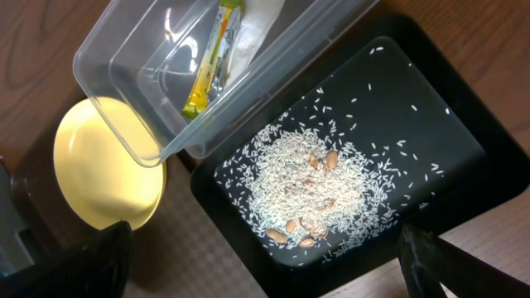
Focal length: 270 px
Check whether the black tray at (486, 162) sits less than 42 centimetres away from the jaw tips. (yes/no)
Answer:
yes
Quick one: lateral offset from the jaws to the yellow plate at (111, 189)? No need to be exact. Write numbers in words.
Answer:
left: twenty-two centimetres
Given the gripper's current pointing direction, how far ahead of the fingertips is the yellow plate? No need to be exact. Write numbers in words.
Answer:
twenty-five centimetres
